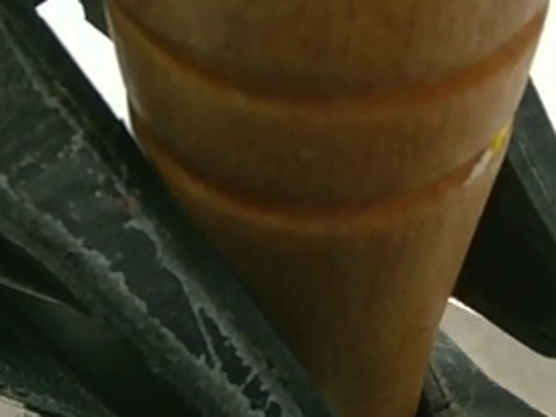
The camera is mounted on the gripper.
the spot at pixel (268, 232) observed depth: 7 centimetres
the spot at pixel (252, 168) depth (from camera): 6 centimetres
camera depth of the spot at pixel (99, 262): 6 centimetres
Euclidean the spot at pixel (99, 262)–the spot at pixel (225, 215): 1 centimetre
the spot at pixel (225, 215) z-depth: 7 centimetres
